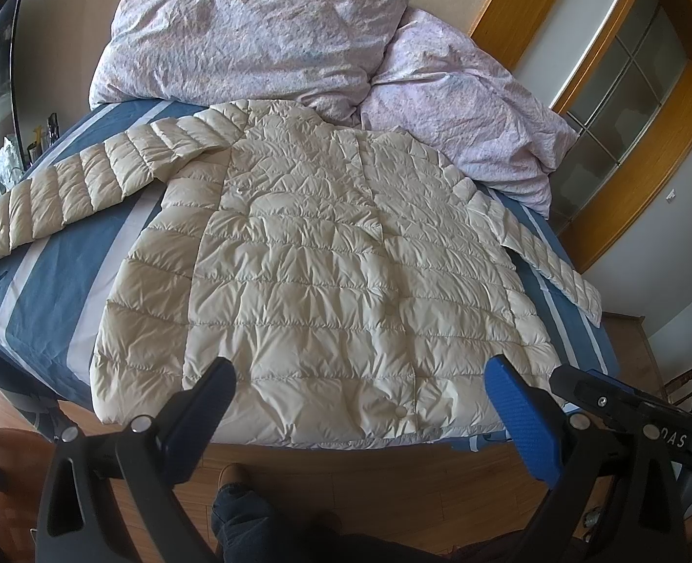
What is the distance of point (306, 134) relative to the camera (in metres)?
0.471

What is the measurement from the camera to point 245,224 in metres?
0.308

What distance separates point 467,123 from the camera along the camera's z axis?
55.3 cm

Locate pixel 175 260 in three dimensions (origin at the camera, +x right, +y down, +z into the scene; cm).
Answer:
(-16.3, -1.9, 25.0)

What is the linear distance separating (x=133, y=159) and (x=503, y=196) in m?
0.788

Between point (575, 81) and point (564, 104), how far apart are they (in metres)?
0.100

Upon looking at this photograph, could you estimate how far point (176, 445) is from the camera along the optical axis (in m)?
0.061

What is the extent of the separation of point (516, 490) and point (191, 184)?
1.383 meters

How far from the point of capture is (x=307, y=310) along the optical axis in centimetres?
27.0

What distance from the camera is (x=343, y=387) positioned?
0.777ft

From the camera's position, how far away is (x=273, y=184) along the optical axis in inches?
14.31

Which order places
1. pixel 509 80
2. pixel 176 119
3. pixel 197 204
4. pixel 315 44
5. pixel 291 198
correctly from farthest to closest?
pixel 509 80 → pixel 315 44 → pixel 176 119 → pixel 291 198 → pixel 197 204

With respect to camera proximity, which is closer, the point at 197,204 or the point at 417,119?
the point at 197,204

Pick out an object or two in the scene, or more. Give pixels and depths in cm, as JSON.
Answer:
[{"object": "jacket", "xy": [314, 270], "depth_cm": 29.8}]

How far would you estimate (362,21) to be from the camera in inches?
17.69

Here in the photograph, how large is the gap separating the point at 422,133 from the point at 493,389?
2.026 feet

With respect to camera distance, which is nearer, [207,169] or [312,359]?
[312,359]

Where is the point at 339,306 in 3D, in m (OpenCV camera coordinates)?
(-0.006, 0.024, 0.283)
